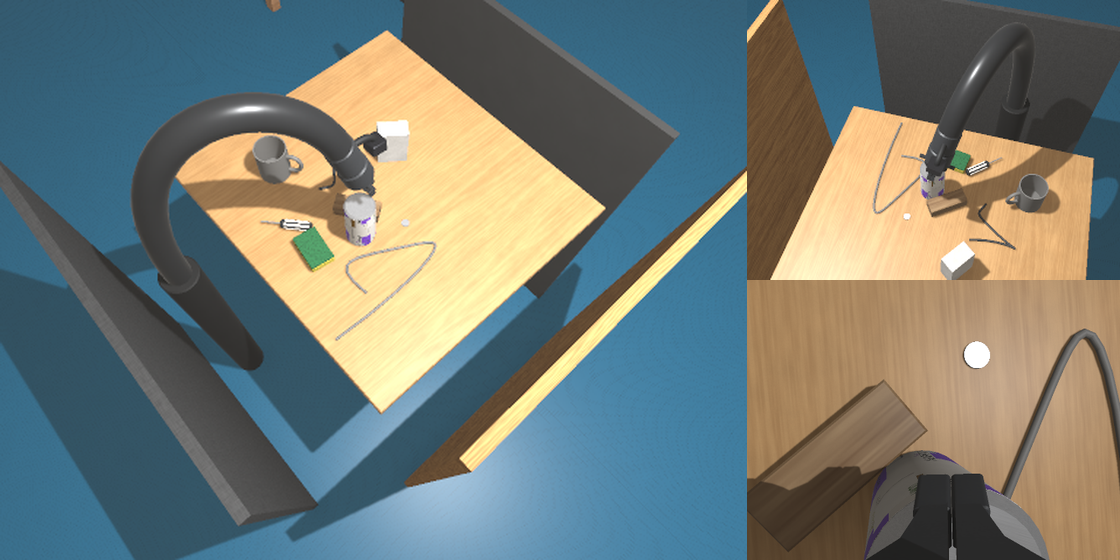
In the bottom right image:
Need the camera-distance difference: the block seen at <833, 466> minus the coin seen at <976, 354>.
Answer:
-1.6 in
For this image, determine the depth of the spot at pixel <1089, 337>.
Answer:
9.5 in
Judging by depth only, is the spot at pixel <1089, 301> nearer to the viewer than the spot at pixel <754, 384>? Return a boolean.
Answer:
false
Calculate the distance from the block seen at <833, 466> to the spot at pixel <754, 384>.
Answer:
3.0 in
